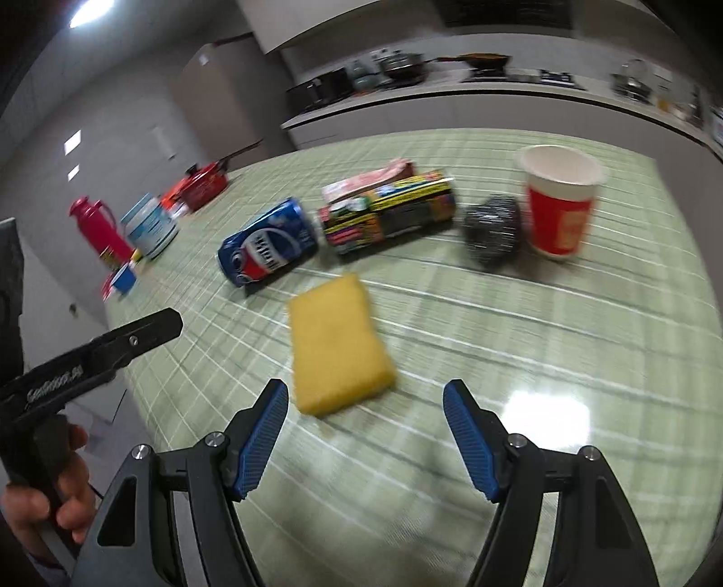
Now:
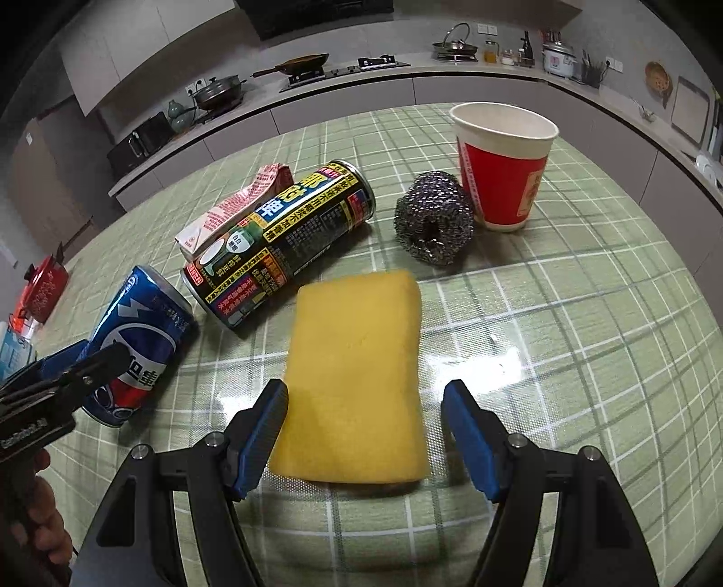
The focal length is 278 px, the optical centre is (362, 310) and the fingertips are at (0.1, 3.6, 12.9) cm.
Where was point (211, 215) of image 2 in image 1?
[349, 182]
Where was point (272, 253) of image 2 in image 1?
[376, 218]
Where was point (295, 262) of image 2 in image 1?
[390, 228]
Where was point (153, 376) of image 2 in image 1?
[276, 265]
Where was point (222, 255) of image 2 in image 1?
[345, 208]
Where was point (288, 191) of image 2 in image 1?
[403, 181]
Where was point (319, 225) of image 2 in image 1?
[411, 210]
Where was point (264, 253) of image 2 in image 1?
[370, 216]
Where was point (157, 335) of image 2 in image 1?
[288, 243]
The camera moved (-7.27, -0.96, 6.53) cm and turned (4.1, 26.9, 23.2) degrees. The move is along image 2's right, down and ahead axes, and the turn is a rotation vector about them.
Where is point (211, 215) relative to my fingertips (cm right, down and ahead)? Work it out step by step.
Same point in image 1: (349, 182)
Lens distortion: too large to triangulate
Depth by eye: about 16.5 cm
Right of the camera: about -10.6 cm
Down from the camera: about -6.7 cm
From the fingertips = (right, down, depth) - fingertips = (-10.6, -6.7, 16.5) - (0.1, 3.6, 12.9) = (-10.7, -10.3, 3.6) cm
Is that point where the fingertips would close? no
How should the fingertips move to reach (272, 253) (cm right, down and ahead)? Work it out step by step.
Same point in image 1: (376, 218)
Lens distortion: small
Corrected for the turn = (376, 218) rotated by (-4.1, -26.9, -23.2) degrees = (204, 260)
Disparity in x = 204 - 272 = -68 px
Pixels from centre = 204 - 362 = -158 px
Depth = (focal length * move right - pixels from centre * move ahead) / disparity = (278 * (-7.27) - (-158) * 6.53) / (-68) = (-2021.06 - (-1031.74)) / (-68) = -989.32 / (-68) = 14.5 cm
Right of the camera: about -5.0 cm
Down from the camera: about -3.1 cm
From the fingertips = (right, down, depth) - fingertips = (-5.0, -3.1, 14.5) - (0.1, 3.6, 12.9) = (-5.1, -6.7, 1.6) cm
Is that point where the fingertips would close? no
